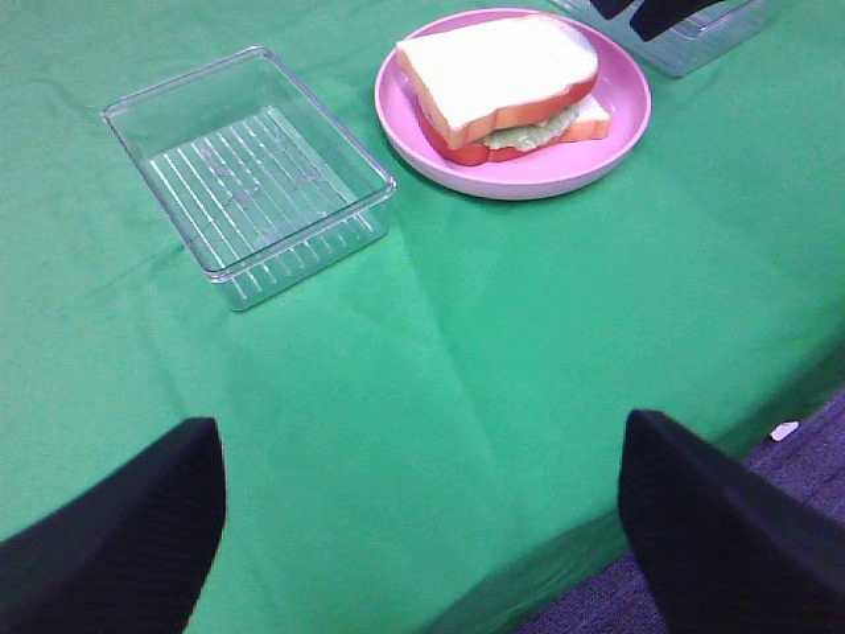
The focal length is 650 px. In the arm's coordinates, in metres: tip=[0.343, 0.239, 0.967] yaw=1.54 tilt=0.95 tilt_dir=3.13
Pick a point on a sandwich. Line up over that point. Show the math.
Sandwich: pixel (503, 86)
Going straight down, the gripper lands at: (420, 626)
Gap right in the image ≈ 0.060 m
Gap up in the image ≈ 0.344 m
Image right, in the arm's axes = (cos(yaw), sin(yaw)) = (cos(1.54), sin(1.54)) = (0.031, 1.000)
Image up, in the arm's axes = (-sin(yaw), cos(yaw)) = (-1.000, 0.031)
Move = gap right × image right + gap up × image up = 0.060 × (0.031, 1.000) + 0.344 × (-1.000, 0.031) = (-0.342, 0.071) m
Goal = tip + move = (0.343, 0.239) + (-0.342, 0.071) = (0.001, 0.310) m
Distance to move = √((-0.342)² + 0.071²) = 0.349 m
Lined up to begin with (within 0.02 m)? 0.349 ≥ 0.02, so no
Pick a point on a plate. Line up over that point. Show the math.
Plate: pixel (561, 168)
Going straight down, the gripper lands at: (420, 626)
Gap right in the image ≈ 0.107 m
Gap up in the image ≈ 0.306 m
Image right, in the arm's axes = (cos(yaw), sin(yaw)) = (cos(1.54), sin(1.54)) = (0.031, 1.000)
Image up, in the arm's axes = (-sin(yaw), cos(yaw)) = (-1.000, 0.031)
Move = gap right × image right + gap up × image up = 0.107 × (0.031, 1.000) + 0.306 × (-1.000, 0.031) = (-0.303, 0.116) m
Goal = tip + move = (0.343, 0.239) + (-0.303, 0.116) = (0.040, 0.355) m
Distance to move = √((-0.303)² + 0.116²) = 0.324 m
Lined up to begin with (within 0.02 m)? 0.324 ≥ 0.02, so no
